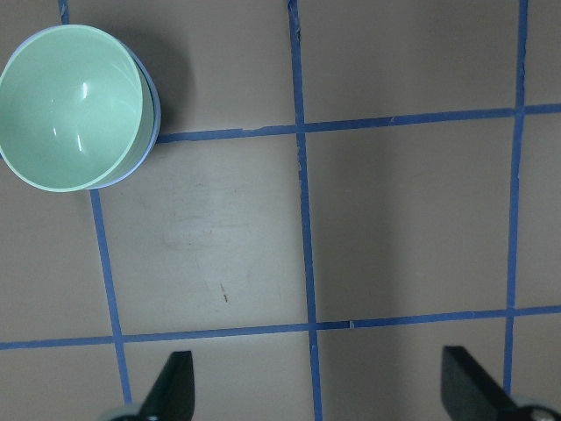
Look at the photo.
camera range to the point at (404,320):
50 centimetres.
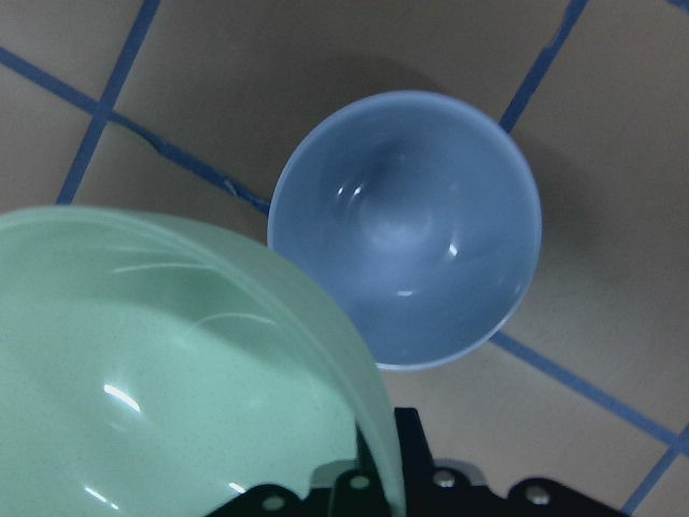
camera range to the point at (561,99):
33 centimetres.
